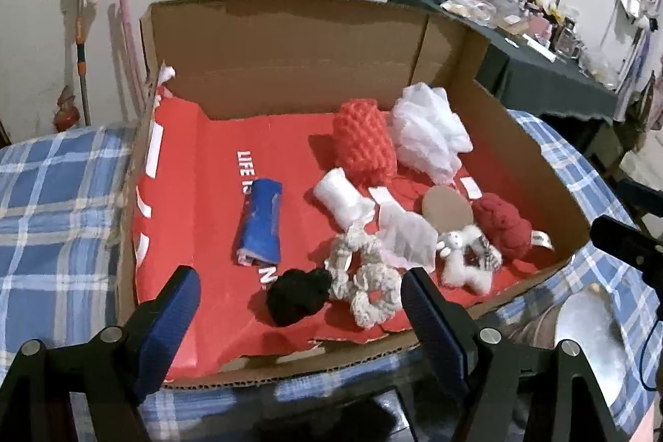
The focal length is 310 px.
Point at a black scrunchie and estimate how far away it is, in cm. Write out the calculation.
Location: (299, 295)
Endpoints: (266, 308), (332, 278)
Span in the image = sqrt((332 - 266)^2 + (308 - 278)^2) = 72 px
True span: about 4.3 cm
Depth = focal length * true span / span in the image = 310 * 4.3 / 72 = 18.5 cm
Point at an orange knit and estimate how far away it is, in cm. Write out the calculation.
Location: (363, 142)
Endpoints: (354, 99), (371, 186)
Span in the image = sqrt((371 - 354)^2 + (186 - 99)^2) = 89 px
True span: about 7.9 cm
Depth = focal length * true span / span in the image = 310 * 7.9 / 89 = 27.5 cm
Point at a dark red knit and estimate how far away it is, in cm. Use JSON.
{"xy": [503, 225], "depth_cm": 23.0}
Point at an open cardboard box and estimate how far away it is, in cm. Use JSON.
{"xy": [311, 33], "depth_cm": 27.4}
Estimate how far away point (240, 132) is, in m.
0.313
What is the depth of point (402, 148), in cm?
28.2
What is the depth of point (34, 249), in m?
0.191
